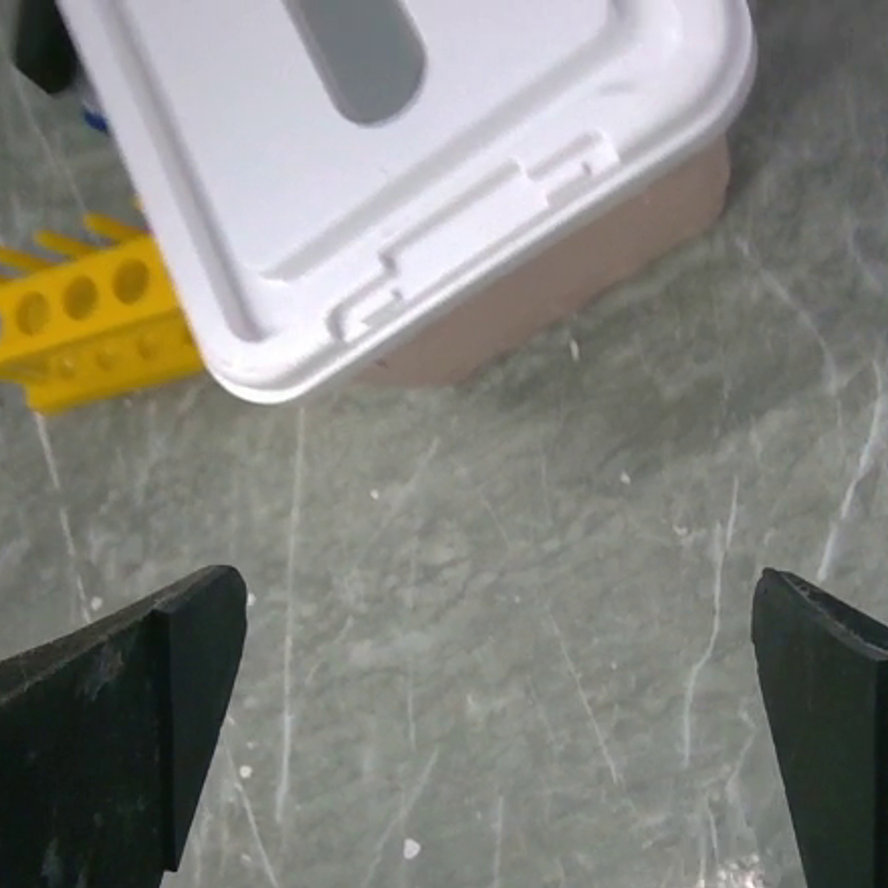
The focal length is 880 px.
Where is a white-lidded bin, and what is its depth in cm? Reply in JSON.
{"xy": [406, 142], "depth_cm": 28.7}
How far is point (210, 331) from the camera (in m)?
0.311
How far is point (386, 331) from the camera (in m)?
0.294
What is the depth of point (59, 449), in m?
0.540
